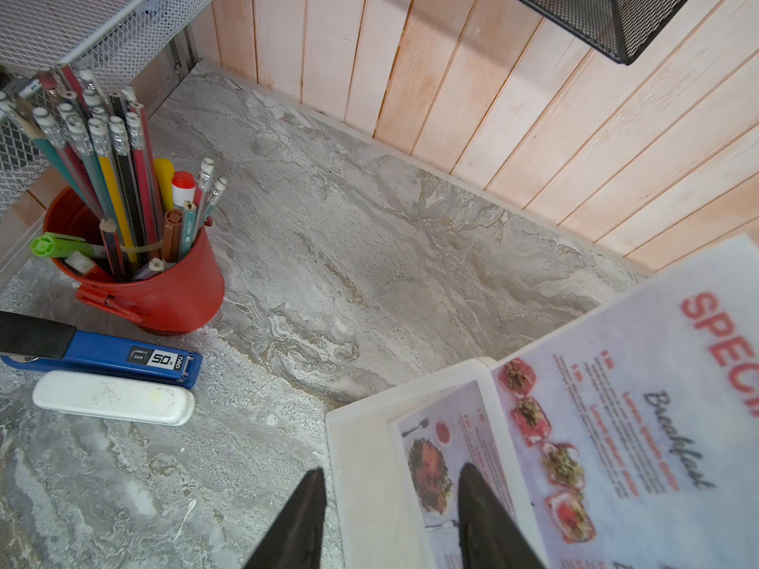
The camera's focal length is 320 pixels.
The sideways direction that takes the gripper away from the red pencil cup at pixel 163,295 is right.
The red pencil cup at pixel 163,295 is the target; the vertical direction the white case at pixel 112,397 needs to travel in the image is up.
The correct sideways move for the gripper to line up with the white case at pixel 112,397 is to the left.
